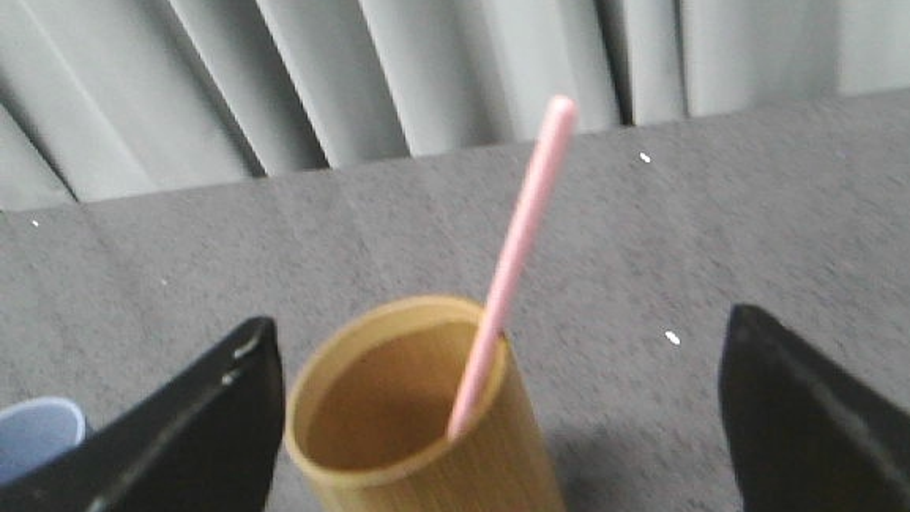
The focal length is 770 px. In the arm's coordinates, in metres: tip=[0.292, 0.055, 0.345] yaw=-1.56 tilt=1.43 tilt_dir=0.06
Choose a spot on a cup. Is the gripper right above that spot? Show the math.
Cup: at (401, 489)
Going straight down, the gripper lands: below the picture
Error right in the picture ≈ -0.071 m
Error up in the picture ≈ 0.073 m
Picture right, in the arm's axes = (cos(yaw), sin(yaw)) = (cos(-1.56), sin(-1.56)) = (0.011, -1.000)
Picture up, in the arm's axes = (-sin(yaw), cos(yaw)) = (1.000, 0.011)
Move = error right × picture right + error up × picture up = -0.071 × (0.011, -1.000) + 0.073 × (1.000, 0.011) = (0.072, 0.072) m
Target = tip + move = (0.292, 0.055) + (0.072, 0.072) = (0.364, 0.127) m
Distance to move = √(0.072² + 0.072²) = 0.102 m
Lined up (within 0.02 m)? 0.102 ≥ 0.02, so no
